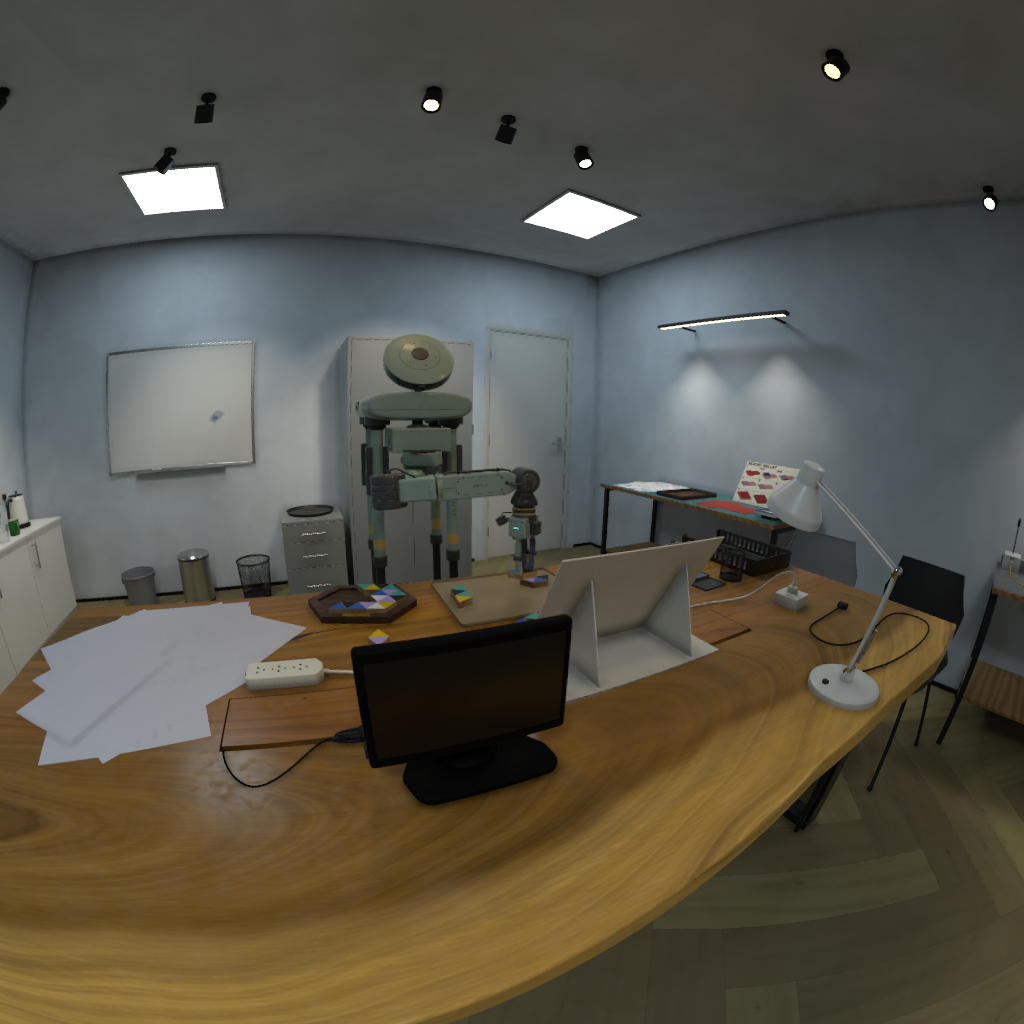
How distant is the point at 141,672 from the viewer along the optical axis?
0.701 metres

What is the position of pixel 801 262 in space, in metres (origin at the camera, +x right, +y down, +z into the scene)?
(1.864, -1.607, 2.199)

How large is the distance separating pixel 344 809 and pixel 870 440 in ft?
9.424

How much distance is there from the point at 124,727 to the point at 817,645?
1.504 meters

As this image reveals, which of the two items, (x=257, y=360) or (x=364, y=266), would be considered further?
(x=364, y=266)

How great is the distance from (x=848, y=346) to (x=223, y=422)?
4.144 metres

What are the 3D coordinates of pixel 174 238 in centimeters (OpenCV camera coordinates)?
(-247.8, -200.8, 224.9)

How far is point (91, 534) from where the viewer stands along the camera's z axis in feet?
7.767

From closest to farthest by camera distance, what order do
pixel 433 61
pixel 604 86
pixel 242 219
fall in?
pixel 433 61, pixel 604 86, pixel 242 219

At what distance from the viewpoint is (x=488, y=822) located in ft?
1.633

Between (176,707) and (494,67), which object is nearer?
(176,707)

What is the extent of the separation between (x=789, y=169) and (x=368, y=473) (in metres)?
2.551

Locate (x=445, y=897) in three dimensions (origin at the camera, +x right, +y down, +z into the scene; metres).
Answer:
(-0.074, 0.431, 0.375)

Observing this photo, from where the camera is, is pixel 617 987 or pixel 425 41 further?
pixel 425 41

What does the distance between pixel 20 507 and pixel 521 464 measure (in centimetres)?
401.3

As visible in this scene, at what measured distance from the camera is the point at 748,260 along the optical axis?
2.553m

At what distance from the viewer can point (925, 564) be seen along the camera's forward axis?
1.348 m

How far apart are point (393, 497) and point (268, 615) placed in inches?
18.43

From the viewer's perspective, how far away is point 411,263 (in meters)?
3.175

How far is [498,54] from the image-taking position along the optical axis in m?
1.080

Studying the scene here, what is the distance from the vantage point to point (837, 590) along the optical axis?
4.137 ft

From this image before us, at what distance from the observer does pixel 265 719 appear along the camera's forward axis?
65.7 centimetres

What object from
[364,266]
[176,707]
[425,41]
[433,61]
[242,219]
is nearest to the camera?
[176,707]
